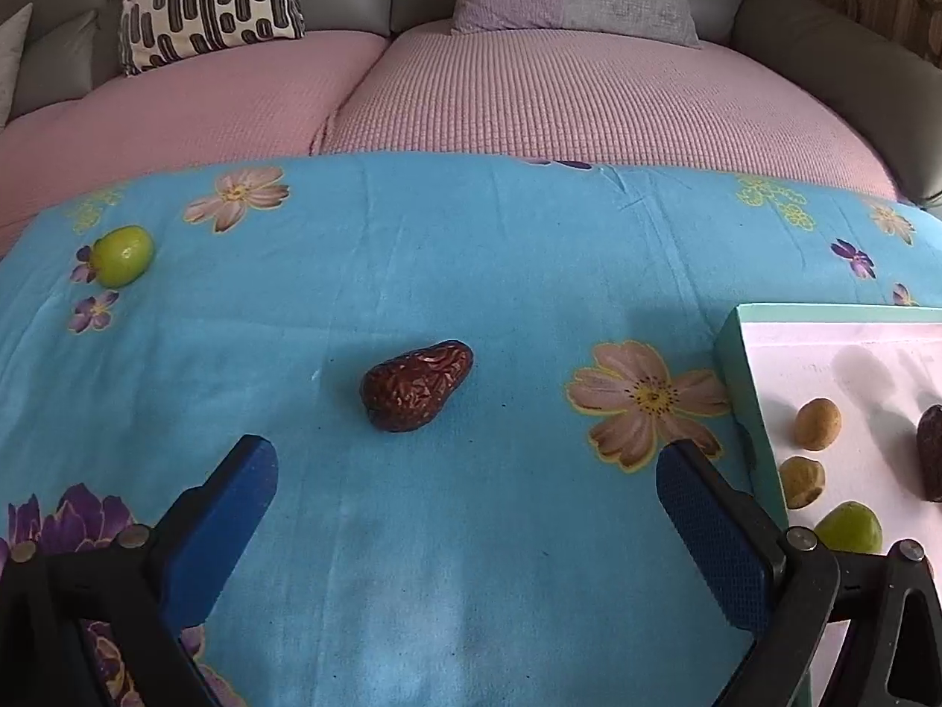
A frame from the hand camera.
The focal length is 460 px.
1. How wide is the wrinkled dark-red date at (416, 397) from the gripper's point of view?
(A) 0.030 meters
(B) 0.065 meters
(A)
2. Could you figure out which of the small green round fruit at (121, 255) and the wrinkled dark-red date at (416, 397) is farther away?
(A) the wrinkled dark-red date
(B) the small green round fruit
(B)
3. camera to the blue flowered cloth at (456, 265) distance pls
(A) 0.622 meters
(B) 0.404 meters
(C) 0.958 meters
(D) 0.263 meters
(D)
